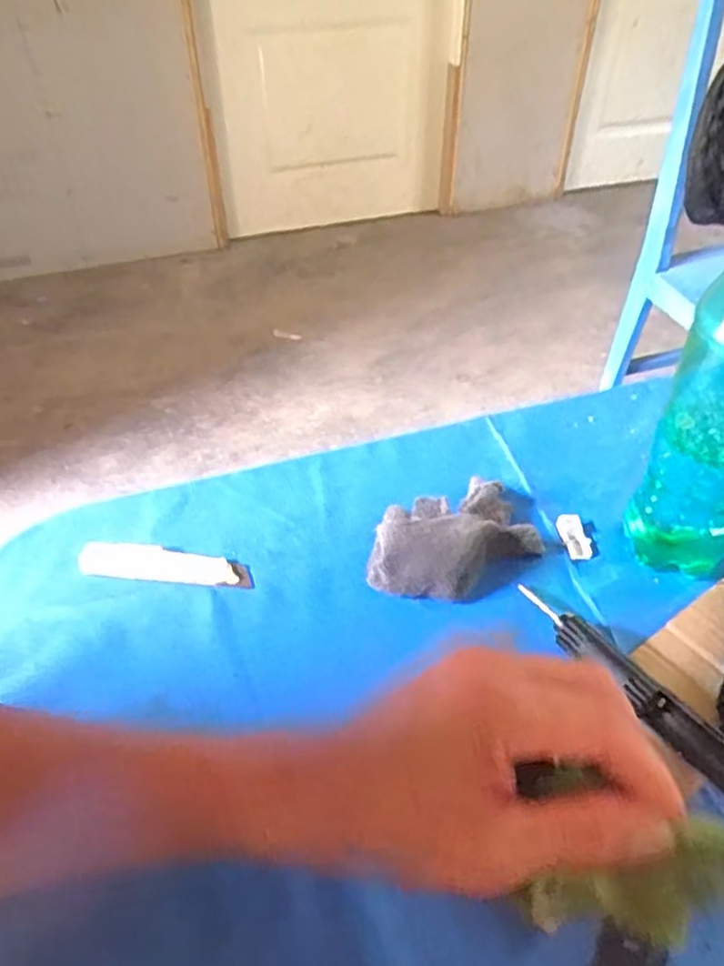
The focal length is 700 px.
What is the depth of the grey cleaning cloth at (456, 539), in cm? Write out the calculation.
Edge pixels: (367, 584), (533, 525)
True size parallel to the image plane: about 10.9 cm
Apparent size = sqrt((533 - 367)^2 + (584 - 525)^2) = 176 px
Depth = focal length * true size / apparent size = 700 * 10.9 / 176 = 43.4 cm
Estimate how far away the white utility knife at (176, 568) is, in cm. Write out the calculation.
Edge pixels: (78, 557), (249, 571)
True size parallel to the image plane: about 10.8 cm
Apparent size = sqrt((249 - 78)^2 + (571 - 557)^2) = 172 px
Depth = focal length * true size / apparent size = 700 * 10.8 / 172 = 44.0 cm
